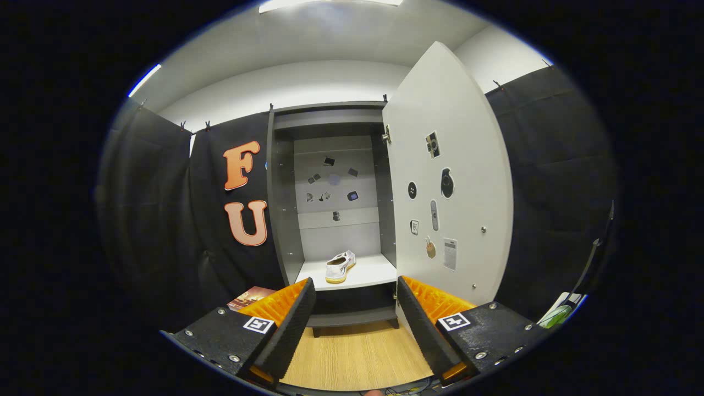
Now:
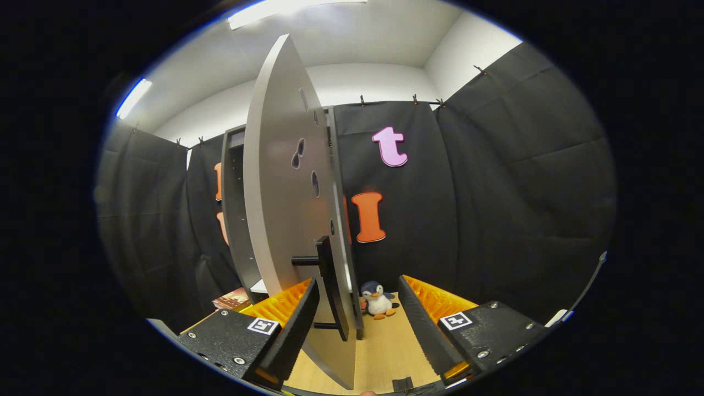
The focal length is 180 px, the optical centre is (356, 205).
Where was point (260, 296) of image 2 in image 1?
hidden
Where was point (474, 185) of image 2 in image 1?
hidden
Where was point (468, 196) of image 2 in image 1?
hidden
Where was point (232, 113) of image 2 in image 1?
[243, 98]
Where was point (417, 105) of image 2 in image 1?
hidden
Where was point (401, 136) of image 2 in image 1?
hidden
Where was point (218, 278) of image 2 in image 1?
[222, 276]
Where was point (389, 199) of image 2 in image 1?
hidden
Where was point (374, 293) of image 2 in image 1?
hidden
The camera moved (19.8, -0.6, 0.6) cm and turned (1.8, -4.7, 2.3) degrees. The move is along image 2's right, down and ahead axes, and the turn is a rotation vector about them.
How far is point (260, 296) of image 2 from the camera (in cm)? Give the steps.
In image 1: hidden, so can't triangulate
Depth ≈ 49.3 cm
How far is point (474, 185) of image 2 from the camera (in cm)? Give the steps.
In image 1: hidden, so can't triangulate
Depth ≈ 78.8 cm
